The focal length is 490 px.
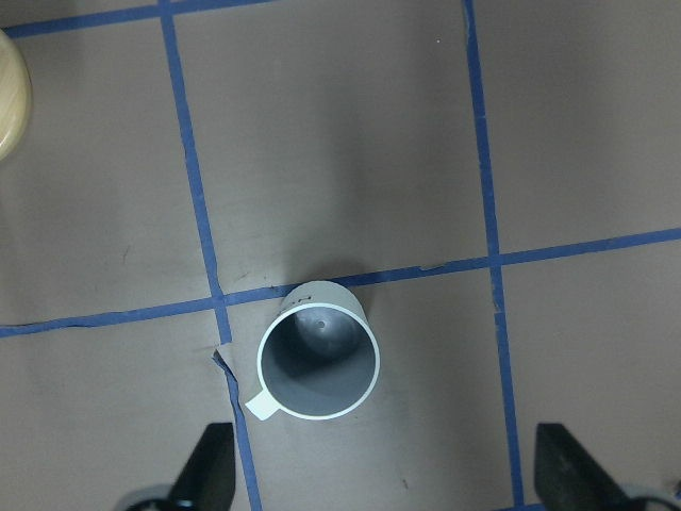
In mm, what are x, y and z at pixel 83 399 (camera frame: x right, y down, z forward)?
(-226, 124, 430)

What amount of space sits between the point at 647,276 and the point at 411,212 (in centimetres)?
21.7

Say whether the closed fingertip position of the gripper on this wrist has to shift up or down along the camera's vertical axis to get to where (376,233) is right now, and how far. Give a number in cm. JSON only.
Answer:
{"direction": "up", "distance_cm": 7.8}

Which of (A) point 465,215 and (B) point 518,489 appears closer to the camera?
(A) point 465,215

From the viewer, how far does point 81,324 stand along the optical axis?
42.1 cm

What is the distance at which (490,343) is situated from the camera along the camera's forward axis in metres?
0.435

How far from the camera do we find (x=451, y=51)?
0.399m

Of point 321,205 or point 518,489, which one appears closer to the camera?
point 321,205

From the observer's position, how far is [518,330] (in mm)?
434

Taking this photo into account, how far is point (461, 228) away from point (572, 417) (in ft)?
0.669

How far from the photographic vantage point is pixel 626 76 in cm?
40.7

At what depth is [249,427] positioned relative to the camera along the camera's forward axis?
0.440 metres

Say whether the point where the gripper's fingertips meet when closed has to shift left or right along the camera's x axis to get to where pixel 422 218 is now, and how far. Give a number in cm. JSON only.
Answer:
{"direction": "right", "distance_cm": 5.5}

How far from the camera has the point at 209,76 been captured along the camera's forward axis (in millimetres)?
396

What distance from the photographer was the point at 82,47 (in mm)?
390

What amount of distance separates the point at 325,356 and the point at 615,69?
341 millimetres

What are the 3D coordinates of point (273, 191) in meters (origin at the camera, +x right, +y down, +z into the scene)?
(-0.058, -0.055, 0.410)

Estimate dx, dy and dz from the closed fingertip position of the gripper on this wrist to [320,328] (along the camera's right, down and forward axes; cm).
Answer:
(-3.2, 0.4, 26.8)

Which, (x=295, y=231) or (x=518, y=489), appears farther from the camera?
(x=518, y=489)

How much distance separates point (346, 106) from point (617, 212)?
9.77 inches

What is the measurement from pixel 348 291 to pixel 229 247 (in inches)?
4.21

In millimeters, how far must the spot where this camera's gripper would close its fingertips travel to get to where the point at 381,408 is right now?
292

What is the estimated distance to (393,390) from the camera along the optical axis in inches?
17.29

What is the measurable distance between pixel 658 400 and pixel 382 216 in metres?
0.305

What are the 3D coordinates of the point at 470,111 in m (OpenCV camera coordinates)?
(0.105, -0.120, 0.406)
